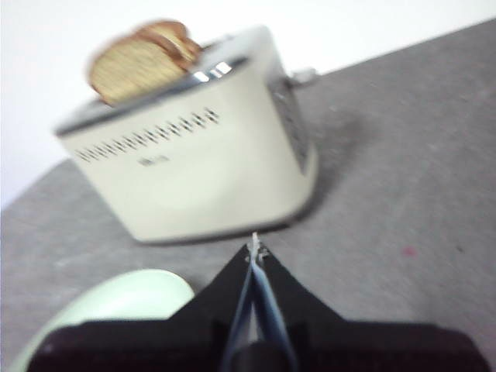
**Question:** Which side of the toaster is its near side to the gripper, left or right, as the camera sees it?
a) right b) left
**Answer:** a

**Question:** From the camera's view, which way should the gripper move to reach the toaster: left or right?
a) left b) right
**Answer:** a

